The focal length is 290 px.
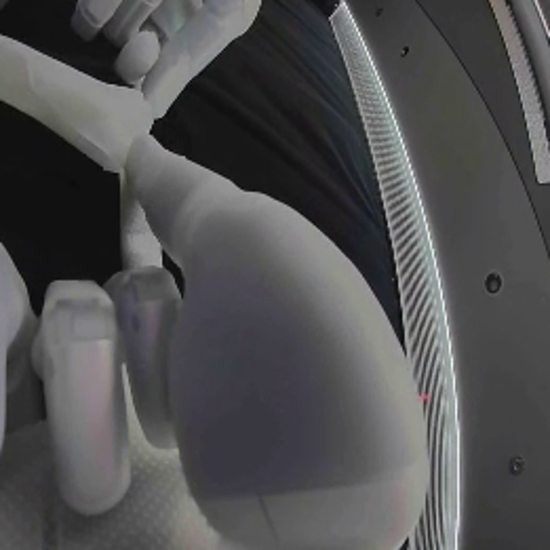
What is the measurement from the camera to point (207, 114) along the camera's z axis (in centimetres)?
86.2

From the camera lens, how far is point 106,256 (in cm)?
51.9

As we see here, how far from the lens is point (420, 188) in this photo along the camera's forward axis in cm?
159.4

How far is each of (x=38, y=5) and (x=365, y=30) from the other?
251.2 centimetres

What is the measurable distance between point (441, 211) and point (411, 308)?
45.2 cm

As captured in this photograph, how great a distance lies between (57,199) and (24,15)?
546mm

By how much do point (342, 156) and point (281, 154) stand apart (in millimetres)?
560

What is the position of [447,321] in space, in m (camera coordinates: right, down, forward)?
(0.873, 0.188, 1.323)

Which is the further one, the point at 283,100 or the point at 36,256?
the point at 283,100

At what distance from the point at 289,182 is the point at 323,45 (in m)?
1.51

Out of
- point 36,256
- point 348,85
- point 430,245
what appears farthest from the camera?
point 348,85

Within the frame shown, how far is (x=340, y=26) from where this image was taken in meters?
2.37

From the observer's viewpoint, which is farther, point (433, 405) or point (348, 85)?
point (348, 85)

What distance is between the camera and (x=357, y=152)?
1.69m

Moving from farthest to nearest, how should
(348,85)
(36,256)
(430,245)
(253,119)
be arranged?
(348,85) > (430,245) > (253,119) > (36,256)

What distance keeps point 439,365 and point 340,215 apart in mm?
758

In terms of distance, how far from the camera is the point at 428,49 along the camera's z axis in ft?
5.29

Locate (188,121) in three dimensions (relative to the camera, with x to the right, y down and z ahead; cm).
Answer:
(-25.4, -38.5, 79.6)

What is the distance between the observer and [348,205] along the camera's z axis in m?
1.40

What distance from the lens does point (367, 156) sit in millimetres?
1801

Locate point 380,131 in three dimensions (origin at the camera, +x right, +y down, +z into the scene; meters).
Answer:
(0.760, -0.765, 1.845)

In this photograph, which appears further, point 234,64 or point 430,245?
point 430,245

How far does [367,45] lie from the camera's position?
2121 mm
